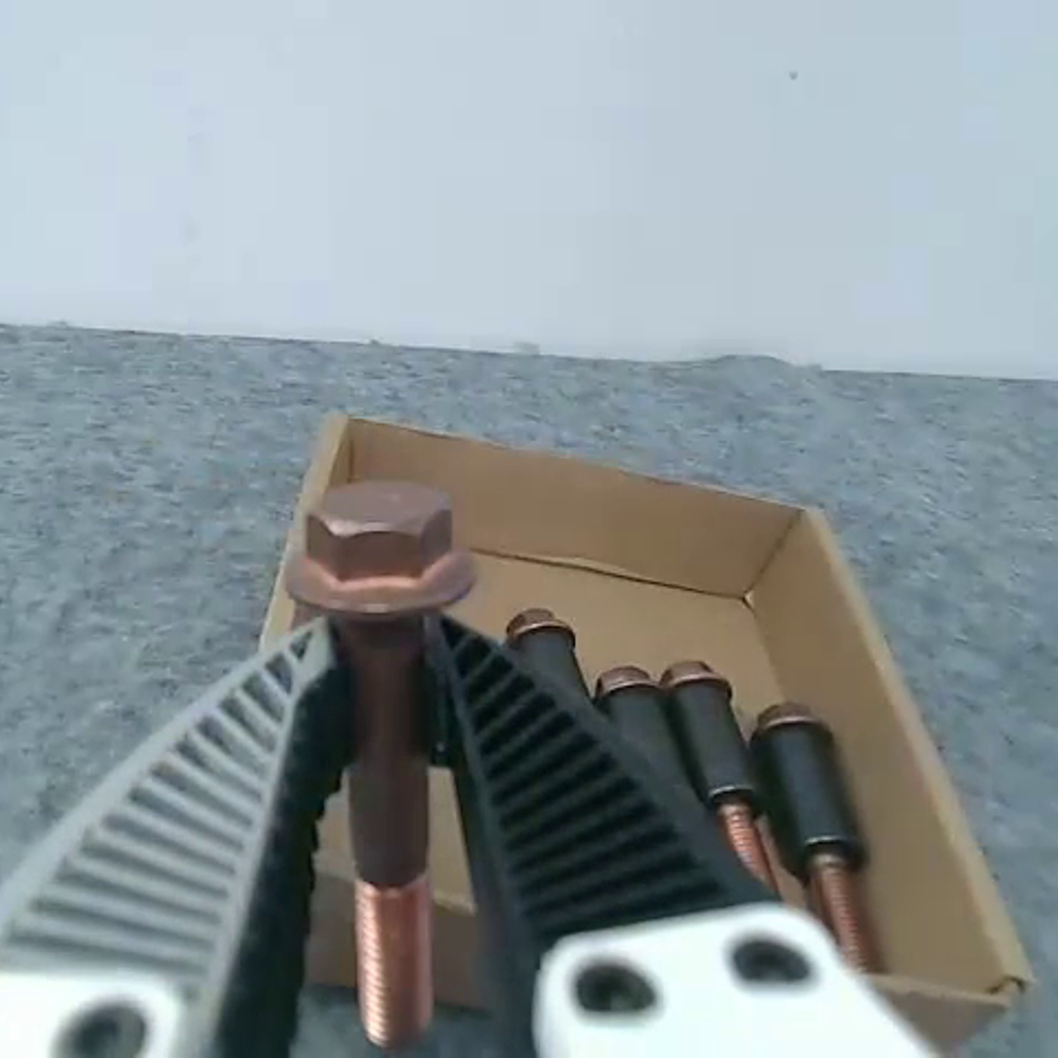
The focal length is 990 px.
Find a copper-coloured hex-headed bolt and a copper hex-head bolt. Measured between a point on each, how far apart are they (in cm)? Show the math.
Copper-coloured hex-headed bolt: at (697, 693), depth ≈ 29.1 cm
Copper hex-head bolt: at (818, 838), depth ≈ 25.3 cm
Gap in the image plane ≈ 3.7 cm
Depth gap = 29.1 - 25.3 = 3.8 cm
Total distance = sqrt(gap in the image plane^2 + depth gap^2) = sqrt(3.7^2 + 3.8^2) = 5.3 cm
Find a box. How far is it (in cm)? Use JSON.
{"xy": [668, 571], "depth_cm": 35.7}
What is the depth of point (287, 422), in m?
0.460
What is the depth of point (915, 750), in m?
0.251
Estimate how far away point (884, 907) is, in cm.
24.0
